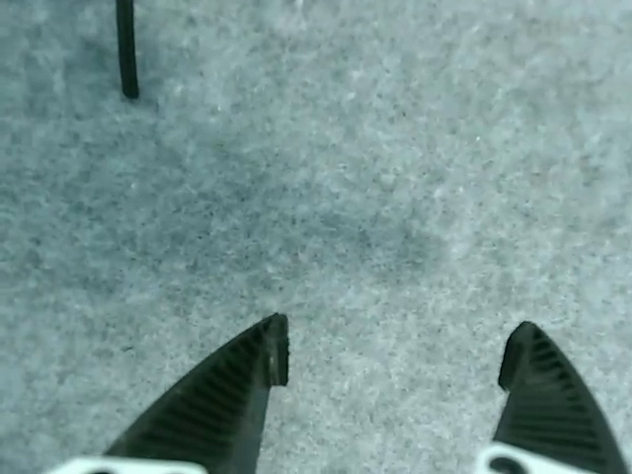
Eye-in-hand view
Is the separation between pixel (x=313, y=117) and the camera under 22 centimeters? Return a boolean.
True

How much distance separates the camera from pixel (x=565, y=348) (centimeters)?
The camera is 15.3 centimeters from pixel (x=565, y=348).

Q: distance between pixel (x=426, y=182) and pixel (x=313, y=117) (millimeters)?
It's about 42 millimeters.

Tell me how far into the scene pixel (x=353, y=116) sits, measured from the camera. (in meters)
Roughly 0.143 meters.

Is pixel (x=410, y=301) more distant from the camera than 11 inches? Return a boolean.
False

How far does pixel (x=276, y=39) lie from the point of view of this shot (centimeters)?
That's 14.0 centimeters.

